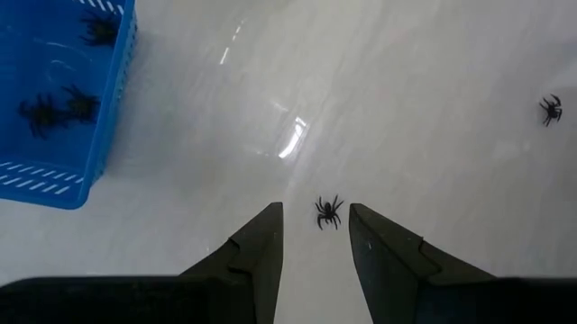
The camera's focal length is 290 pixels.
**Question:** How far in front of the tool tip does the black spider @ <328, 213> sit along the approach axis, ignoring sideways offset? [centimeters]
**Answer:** Around 15.0 cm forward.

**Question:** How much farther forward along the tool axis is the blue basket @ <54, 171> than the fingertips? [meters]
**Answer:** Around 0.106 m to go.

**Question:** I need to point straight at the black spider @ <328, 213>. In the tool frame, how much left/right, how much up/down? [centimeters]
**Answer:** It's 2.5 cm right and 8.4 cm down.

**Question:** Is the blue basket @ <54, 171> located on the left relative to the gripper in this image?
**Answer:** Yes.

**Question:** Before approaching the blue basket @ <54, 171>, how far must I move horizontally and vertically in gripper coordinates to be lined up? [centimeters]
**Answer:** Shift 18.9 cm left and 2.4 cm down.

